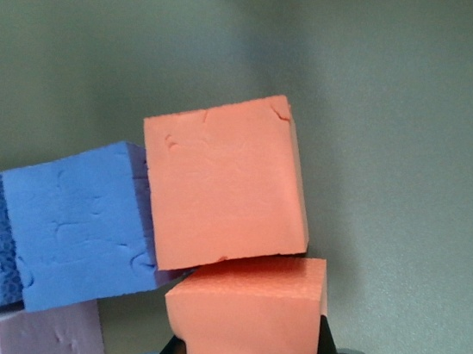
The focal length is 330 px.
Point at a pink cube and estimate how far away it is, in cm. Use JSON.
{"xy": [48, 348], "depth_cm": 16.0}
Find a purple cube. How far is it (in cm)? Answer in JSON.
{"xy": [83, 223], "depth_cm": 13.6}
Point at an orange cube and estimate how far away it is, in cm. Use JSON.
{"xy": [250, 337], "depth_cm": 12.0}
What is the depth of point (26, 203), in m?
0.139
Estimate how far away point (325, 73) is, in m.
0.183
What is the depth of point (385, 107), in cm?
17.8
